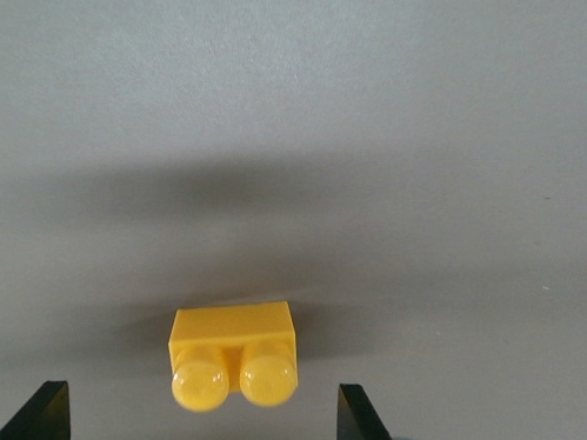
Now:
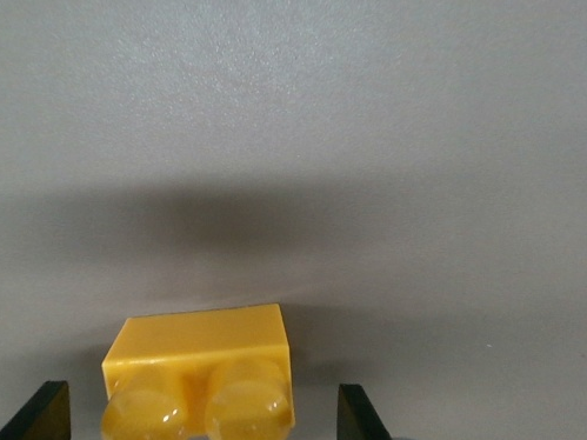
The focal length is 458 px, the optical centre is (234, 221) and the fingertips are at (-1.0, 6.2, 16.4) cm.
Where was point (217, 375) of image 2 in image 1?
[247, 351]
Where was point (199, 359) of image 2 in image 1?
[233, 340]
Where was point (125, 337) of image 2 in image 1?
[180, 323]
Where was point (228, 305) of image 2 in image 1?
[250, 301]
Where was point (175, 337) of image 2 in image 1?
[215, 324]
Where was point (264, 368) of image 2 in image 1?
[278, 347]
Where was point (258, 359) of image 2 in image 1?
[273, 341]
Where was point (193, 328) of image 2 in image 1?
[227, 319]
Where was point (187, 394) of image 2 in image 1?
[227, 363]
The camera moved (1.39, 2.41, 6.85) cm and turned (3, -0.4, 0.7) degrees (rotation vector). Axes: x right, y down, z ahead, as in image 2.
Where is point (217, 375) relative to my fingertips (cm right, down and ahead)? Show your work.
In image 1: (247, 351)
Lens distortion: small
Corrected for the turn = (247, 351) rotated by (-3, 0.4, -0.7) degrees = (252, 377)
Shift in x = 252 - 217 = 35 px
Pixels from centre = 252 - 234 = 18 px
Depth = (focal length * move right - pixels from centre * move ahead) / shift = (458 * 1.39 - 18 * 6.85) / 35 = (636.62 - 123.3) / 35 = 513.32 / 35 = 14.7 cm
Right of the camera = (x - centre x) * depth / focal length = (217 - 234) * 14.7 / 458 = -0.5 cm
Down from the camera = (y - centre y) * depth / focal length = (375 - 221) * 14.7 / 458 = 4.9 cm
From the fingertips = (right, down, depth) - fingertips = (-0.5, 4.9, 14.7) - (-1.0, 6.2, 16.4) = (0.5, -1.3, -1.7) cm
Between the fingers? maybe
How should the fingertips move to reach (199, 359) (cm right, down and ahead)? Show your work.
In image 1: (233, 340)
Lens distortion: small
Corrected for the turn = (233, 340) rotated by (-3, 0.4, -0.7) degrees = (238, 366)
Shift in x = 238 - 199 = 39 px
Pixels from centre = 238 - 234 = 4 px
Depth = (focal length * move right - pixels from centre * move ahead) / shift = (458 * 1.39 - 4 * 6.85) / 39 = (636.62 - 27.4) / 39 = 609.22 / 39 = 15.6 cm
Right of the camera = (x - centre x) * depth / focal length = (199 - 234) * 15.6 / 458 = -1.2 cm
Down from the camera = (y - centre y) * depth / focal length = (359 - 221) * 15.6 / 458 = 4.7 cm
From the fingertips = (right, down, depth) - fingertips = (-1.2, 4.7, 15.6) - (-1.0, 6.2, 16.4) = (-0.2, -1.5, -0.8) cm
Between the fingers? maybe
